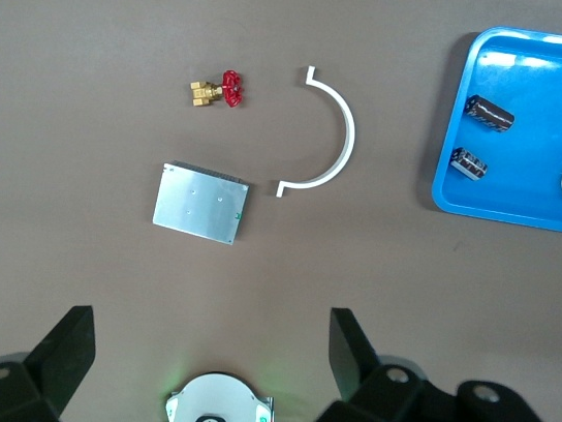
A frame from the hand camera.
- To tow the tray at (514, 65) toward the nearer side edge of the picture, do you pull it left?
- No.
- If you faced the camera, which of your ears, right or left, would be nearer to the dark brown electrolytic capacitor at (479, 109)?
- Left.
